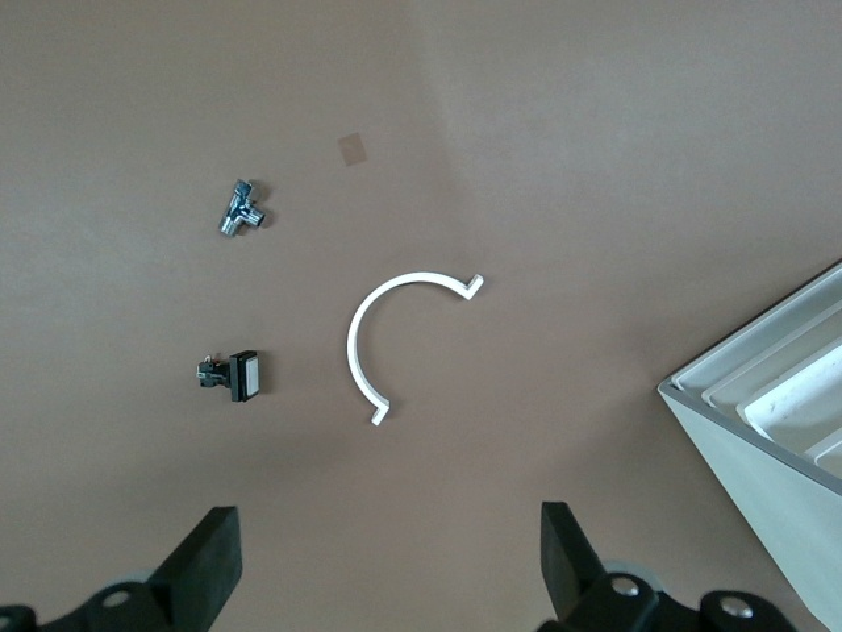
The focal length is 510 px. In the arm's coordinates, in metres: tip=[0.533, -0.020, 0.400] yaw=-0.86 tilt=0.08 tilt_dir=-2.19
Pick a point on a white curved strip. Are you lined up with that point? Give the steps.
White curved strip: pixel (416, 277)
Where the gripper would land: (408, 316)
Offset right in the picture ≈ 0.010 m
Offset up in the picture ≈ 0.043 m
Picture right, in the arm's axes = (cos(yaw), sin(yaw)) = (cos(-0.86), sin(-0.86)) = (0.652, -0.758)
Picture up, in the arm's axes = (-sin(yaw), cos(yaw)) = (0.758, 0.652)
Move = offset right × picture right + offset up × picture up = 0.010 × (0.652, -0.758) + 0.043 × (0.758, 0.652) = (0.039, 0.020) m
Target = tip + move = (0.533, -0.020) + (0.039, 0.020) = (0.572, 0.000) m
Length of the move = √(0.039² + 0.020²) = 0.044 m
Lined up (within 0.02 m)? 0.044 ≥ 0.02, so no
